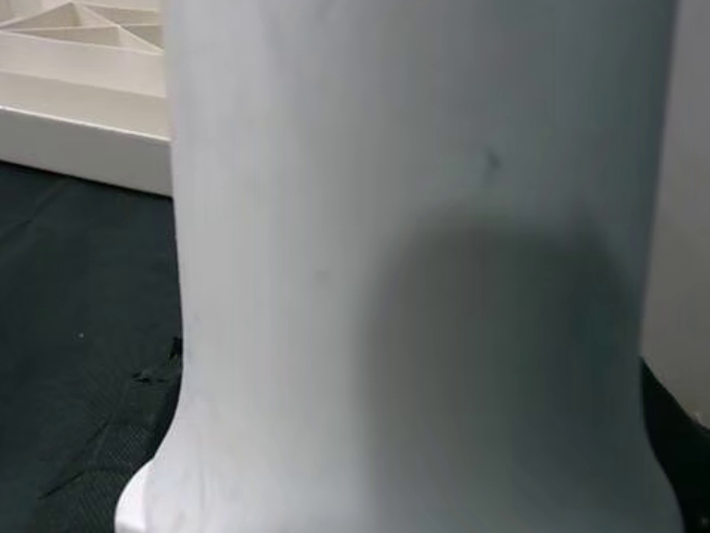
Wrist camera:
### What is the distance between the camera and the spot at (237,40)? Use inches. Return JSON.
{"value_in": 2.2}

### What is the distance between the camera and the spot at (535,334)? Use inches. Return JSON.
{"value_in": 2.3}

### What is the distance between the camera and the spot at (72,30)? Use inches. Return JSON.
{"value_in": 19.0}

### What is the distance between the camera and the spot at (363,253)? Use inches. Return JSON.
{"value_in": 2.2}

### What is the distance between the camera and the spot at (140,198)? Use inches. Return JSON.
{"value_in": 13.1}

### What is the distance between the camera and the spot at (18,209)? Use inches. Return JSON.
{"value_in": 12.6}

### The spot at (70,294) — depth? Use inches. Return JSON.
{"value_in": 10.4}

